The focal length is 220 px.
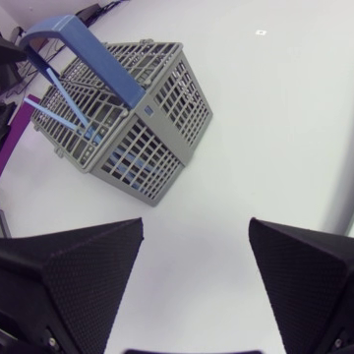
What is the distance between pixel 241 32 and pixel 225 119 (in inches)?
8.17

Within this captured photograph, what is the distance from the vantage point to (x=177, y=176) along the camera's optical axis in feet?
0.89

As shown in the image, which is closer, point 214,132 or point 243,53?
point 214,132

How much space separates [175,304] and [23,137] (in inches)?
25.22

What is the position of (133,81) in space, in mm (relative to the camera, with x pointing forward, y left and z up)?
(167, 36, 77)

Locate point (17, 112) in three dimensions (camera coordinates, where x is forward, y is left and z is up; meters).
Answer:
(0.720, 0.666, 0.250)

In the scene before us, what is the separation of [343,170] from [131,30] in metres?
0.62

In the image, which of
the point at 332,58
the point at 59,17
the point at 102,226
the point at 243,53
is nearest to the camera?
the point at 102,226

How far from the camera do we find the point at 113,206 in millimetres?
299

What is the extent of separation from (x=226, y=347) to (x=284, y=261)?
17.4cm

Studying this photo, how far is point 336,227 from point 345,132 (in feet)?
0.36

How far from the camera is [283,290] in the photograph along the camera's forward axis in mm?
72

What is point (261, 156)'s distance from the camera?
23.5cm

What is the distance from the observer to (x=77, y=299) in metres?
0.05

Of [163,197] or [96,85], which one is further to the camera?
[163,197]

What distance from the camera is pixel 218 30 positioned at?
14.25 inches

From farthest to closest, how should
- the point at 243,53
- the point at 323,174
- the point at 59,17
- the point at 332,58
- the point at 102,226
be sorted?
the point at 243,53 → the point at 332,58 → the point at 323,174 → the point at 59,17 → the point at 102,226

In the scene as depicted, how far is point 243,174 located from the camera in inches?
9.35

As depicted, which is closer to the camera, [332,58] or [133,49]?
[133,49]

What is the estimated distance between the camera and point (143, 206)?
0.28 m

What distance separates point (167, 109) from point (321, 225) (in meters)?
0.19

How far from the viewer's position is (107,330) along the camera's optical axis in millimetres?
70

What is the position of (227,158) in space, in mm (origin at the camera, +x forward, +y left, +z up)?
(254, -58, 22)
